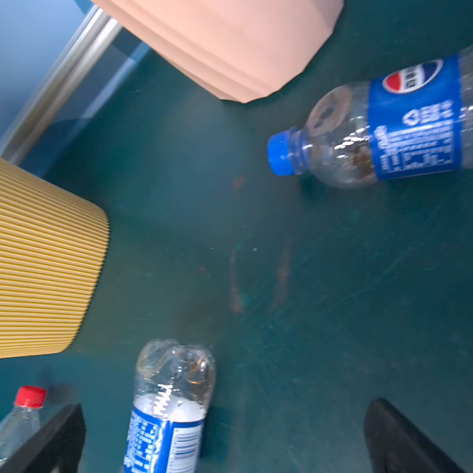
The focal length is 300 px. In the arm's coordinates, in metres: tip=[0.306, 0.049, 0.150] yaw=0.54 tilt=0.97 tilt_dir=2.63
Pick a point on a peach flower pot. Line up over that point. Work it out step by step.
Peach flower pot: at (224, 46)
Spot straight below the gripper: (333, 384)
Offset right in the image ~ -0.027 m
Offset up in the image ~ 0.221 m
Image right, in the arm's axes = (cos(yaw), sin(yaw)) = (cos(0.54), sin(0.54)) = (0.858, 0.514)
Image up, in the arm's axes = (-sin(yaw), cos(yaw)) = (-0.514, 0.858)
Move = offset right * image right + offset up * image up = -0.027 * (0.858, 0.514) + 0.221 * (-0.514, 0.858) = (-0.137, 0.176) m
Target = tip + move = (0.306, 0.049) + (-0.137, 0.176) = (0.169, 0.225) m
Distance to move = sqrt((-0.137)**2 + 0.176**2) = 0.223 m
Lined up before moving (within 0.02 m)? 0.223 >= 0.02, so no
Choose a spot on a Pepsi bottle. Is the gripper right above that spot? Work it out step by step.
Pepsi bottle: at (433, 116)
Spot straight below the gripper: (333, 384)
Offset right in the image ~ 0.081 m
Offset up in the image ~ 0.123 m
Image right, in the arm's axes = (cos(yaw), sin(yaw)) = (cos(0.54), sin(0.54)) = (0.858, 0.514)
Image up, in the arm's axes = (-sin(yaw), cos(yaw)) = (-0.514, 0.858)
Move = offset right * image right + offset up * image up = 0.081 * (0.858, 0.514) + 0.123 * (-0.514, 0.858) = (0.006, 0.147) m
Target = tip + move = (0.306, 0.049) + (0.006, 0.147) = (0.312, 0.196) m
Distance to move = sqrt(0.006**2 + 0.147**2) = 0.147 m
Lined up (within 0.02 m)? 0.147 >= 0.02, so no
